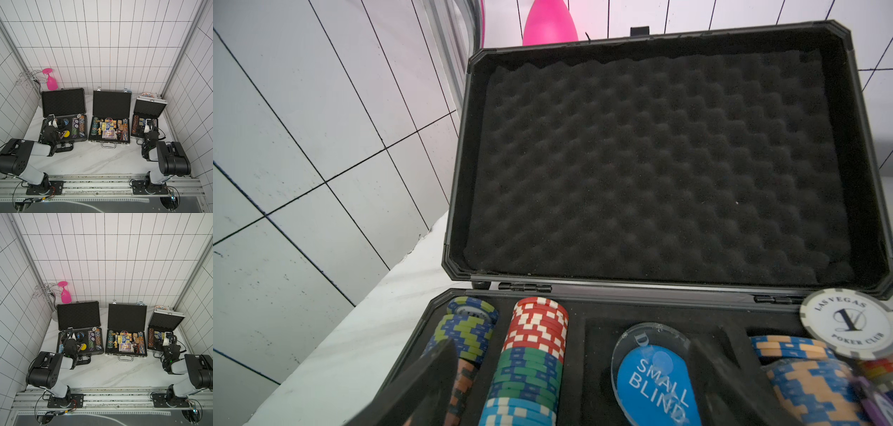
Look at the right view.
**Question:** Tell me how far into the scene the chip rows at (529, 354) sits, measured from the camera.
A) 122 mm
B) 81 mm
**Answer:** A

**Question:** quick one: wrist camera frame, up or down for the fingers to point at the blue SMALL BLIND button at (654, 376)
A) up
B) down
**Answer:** B

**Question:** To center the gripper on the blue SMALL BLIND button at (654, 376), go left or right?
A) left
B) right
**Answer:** B

